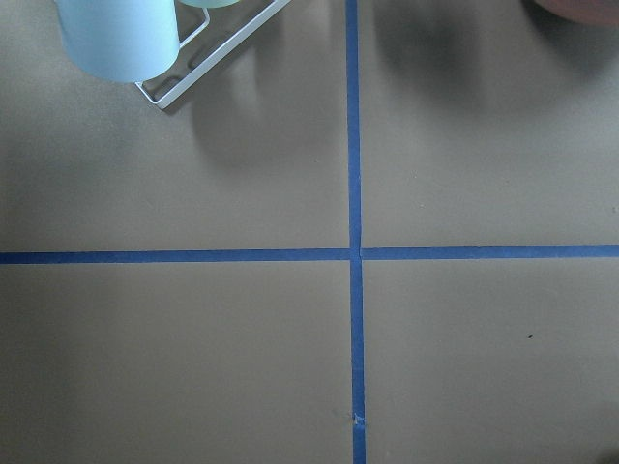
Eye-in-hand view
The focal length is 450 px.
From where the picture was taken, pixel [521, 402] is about 14 inches away.
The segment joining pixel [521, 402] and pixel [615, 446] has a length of 3 inches.
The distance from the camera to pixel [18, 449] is 15 inches.
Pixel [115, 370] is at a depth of 15 inches.
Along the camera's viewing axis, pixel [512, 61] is 14 inches out.
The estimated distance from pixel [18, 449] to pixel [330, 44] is 17 inches.
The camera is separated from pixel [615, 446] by 14 inches.
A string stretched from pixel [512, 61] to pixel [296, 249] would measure 9 inches.
